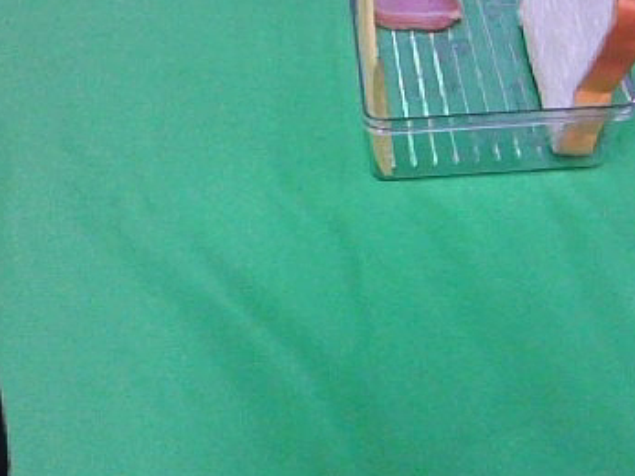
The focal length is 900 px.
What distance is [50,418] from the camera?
15.33 inches

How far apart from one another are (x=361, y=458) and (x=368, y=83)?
0.583 feet

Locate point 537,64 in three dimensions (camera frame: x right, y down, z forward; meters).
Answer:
(0.120, -0.095, 0.485)

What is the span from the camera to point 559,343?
40.2cm

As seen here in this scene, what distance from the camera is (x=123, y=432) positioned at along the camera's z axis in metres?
0.39

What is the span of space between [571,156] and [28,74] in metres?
0.30

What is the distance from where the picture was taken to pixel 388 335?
0.41 metres

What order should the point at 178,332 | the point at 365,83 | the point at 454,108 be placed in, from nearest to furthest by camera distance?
the point at 178,332 < the point at 365,83 < the point at 454,108

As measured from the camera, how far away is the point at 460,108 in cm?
48.4

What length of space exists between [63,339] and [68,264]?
1.57 inches

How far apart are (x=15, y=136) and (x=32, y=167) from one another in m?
0.03

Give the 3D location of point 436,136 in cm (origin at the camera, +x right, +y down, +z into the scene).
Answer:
(5.9, -5.1, 44.5)

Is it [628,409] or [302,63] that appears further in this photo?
[302,63]

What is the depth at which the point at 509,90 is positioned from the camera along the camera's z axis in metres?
0.49

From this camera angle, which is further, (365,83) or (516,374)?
(365,83)

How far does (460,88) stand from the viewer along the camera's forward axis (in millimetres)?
493

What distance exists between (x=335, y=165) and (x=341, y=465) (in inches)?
6.20

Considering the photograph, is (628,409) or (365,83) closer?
(628,409)

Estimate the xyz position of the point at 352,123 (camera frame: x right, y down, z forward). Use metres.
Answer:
(0.019, -0.061, 0.480)

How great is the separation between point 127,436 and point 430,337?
0.444ft

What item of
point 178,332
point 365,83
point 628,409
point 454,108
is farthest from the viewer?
point 454,108

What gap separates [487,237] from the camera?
43.6cm

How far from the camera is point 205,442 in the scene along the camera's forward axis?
15.02 inches
